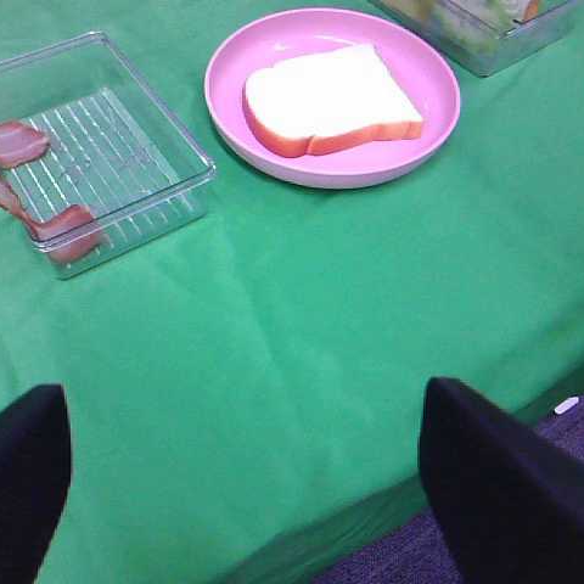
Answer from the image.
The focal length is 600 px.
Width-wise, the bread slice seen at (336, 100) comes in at 13.2 cm.
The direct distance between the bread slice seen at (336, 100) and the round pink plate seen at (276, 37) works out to 10.6 cm.
